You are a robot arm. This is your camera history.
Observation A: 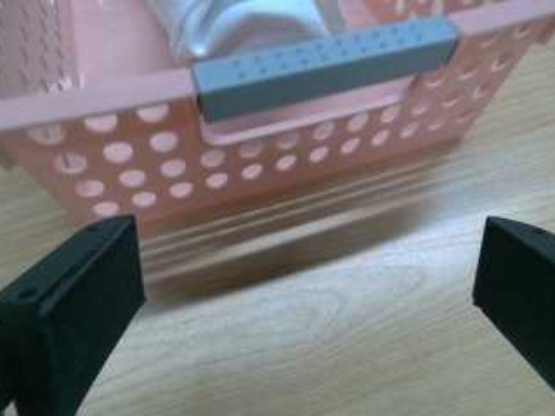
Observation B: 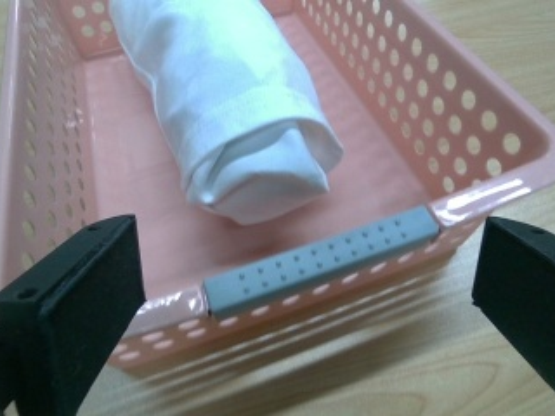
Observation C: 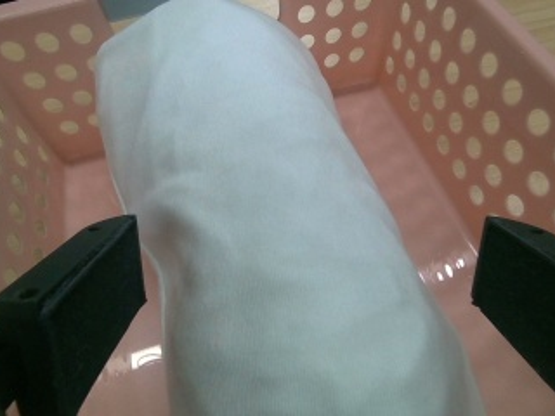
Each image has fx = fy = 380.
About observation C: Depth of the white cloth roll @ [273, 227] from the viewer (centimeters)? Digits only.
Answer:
9.8
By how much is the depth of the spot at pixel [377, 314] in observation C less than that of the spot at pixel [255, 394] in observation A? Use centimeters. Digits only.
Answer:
5.9
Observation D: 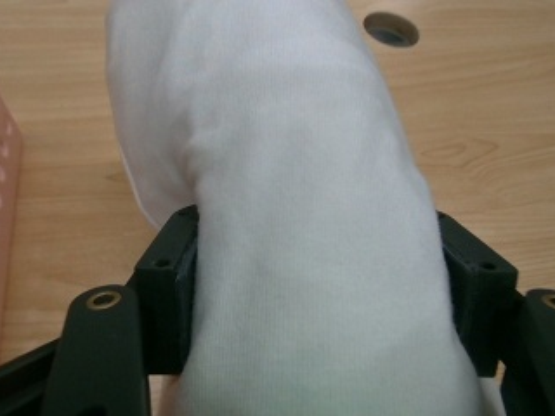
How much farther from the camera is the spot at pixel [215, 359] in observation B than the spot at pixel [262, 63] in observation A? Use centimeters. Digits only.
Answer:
7.9
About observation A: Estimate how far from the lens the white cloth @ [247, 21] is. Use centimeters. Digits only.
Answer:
15.6
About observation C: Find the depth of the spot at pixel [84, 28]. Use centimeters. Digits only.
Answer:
16.5
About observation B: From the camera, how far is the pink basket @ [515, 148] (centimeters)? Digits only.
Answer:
16.1
